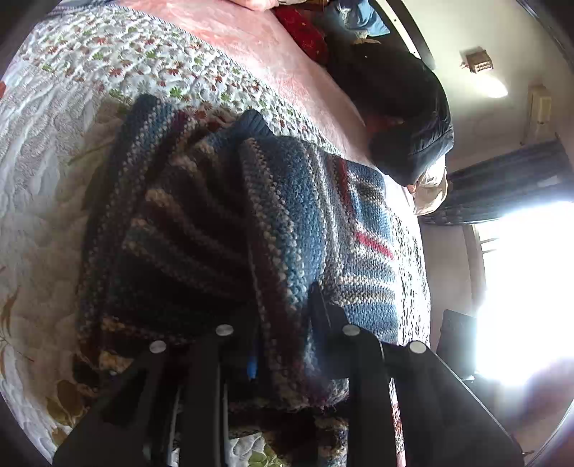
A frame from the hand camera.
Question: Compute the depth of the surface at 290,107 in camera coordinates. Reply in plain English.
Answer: It's about 0.289 m away.

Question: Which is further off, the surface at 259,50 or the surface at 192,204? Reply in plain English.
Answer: The surface at 259,50, it's more distant.

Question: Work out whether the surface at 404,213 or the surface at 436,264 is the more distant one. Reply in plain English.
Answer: Probably the surface at 436,264.

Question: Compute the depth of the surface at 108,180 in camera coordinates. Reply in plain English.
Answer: 0.094 m.

